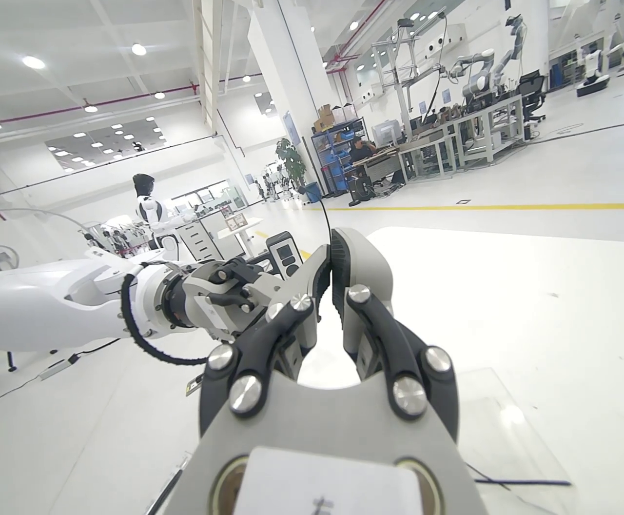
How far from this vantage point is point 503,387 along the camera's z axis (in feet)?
0.800

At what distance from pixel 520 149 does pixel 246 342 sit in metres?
4.635

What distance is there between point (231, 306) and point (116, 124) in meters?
8.113

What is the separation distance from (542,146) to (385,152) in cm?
220.6

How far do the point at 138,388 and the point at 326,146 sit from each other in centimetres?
447.8

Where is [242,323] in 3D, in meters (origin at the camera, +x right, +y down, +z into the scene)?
(-0.082, 0.076, 0.200)

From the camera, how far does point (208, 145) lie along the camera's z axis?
20.730ft

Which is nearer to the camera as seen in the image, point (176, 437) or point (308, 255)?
point (176, 437)

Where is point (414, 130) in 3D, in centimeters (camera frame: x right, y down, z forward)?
(157.2, -206.7, 405.2)

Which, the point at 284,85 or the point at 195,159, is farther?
the point at 195,159

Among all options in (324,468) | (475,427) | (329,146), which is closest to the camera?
(324,468)

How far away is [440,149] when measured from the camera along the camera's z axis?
12.362 ft

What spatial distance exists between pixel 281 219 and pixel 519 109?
15.377 feet

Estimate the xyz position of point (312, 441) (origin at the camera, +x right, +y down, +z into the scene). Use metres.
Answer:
(-0.004, 0.046, 0.050)

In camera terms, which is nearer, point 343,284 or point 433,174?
point 343,284

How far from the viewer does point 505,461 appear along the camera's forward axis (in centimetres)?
19.4

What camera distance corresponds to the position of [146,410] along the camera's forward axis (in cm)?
134.5

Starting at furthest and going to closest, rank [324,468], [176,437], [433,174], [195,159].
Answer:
[195,159] → [433,174] → [176,437] → [324,468]

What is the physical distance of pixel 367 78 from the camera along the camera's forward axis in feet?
18.812

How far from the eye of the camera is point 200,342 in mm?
1815

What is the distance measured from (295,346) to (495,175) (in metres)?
3.585

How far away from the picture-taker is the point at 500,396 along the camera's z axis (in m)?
0.238

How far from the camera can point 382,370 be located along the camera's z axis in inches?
2.64
